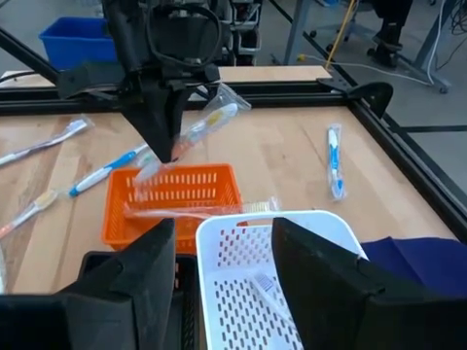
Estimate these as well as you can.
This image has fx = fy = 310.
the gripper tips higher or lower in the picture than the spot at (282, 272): higher
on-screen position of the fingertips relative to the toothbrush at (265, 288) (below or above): above
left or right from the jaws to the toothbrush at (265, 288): right
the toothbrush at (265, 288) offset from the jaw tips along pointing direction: 18 cm
